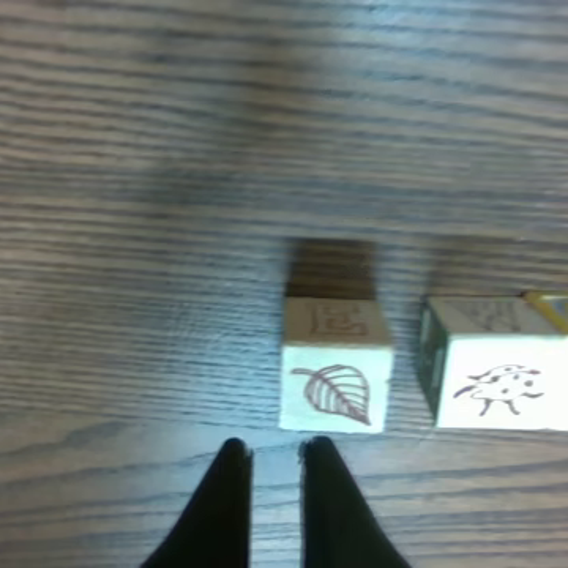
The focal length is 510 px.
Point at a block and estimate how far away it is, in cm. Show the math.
Position in the image: (336, 336)
Edge pixels: (334, 431), (339, 300)
Span in the image = √((339 − 334)² + (431 − 300)²) = 131 px
Real span ≈ 3.8 cm
Distance from the camera = focal length × real span / span in the image = 510 × 3.8 / 131 = 14.8 cm
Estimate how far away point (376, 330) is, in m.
0.142
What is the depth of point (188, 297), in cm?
16.5
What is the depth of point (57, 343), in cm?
17.4
